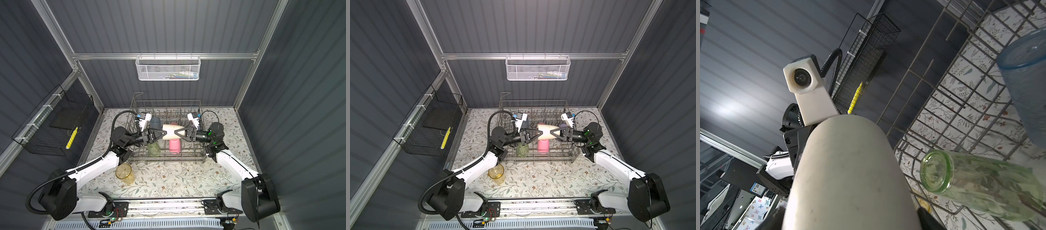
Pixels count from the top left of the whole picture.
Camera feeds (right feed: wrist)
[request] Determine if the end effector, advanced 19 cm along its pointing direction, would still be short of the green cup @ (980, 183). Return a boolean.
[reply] false
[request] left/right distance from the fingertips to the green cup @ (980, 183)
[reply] 17.6 cm right
